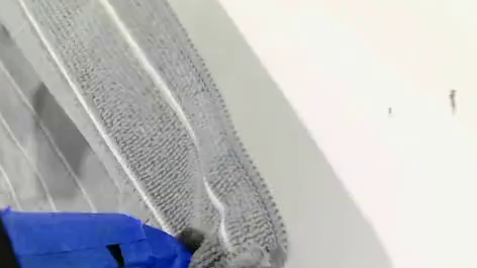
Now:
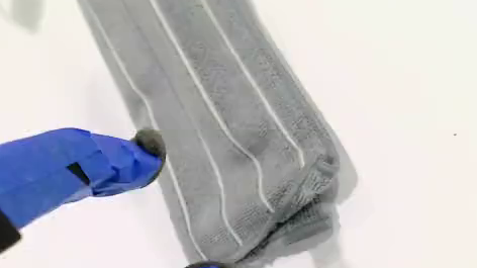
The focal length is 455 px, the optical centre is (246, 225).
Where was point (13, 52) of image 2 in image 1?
out of view
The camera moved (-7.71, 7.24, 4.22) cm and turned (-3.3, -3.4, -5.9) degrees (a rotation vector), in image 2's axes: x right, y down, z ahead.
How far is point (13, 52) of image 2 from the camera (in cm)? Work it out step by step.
Same point in image 1: out of view, so can't triangulate
Depth ≈ 31.1 cm
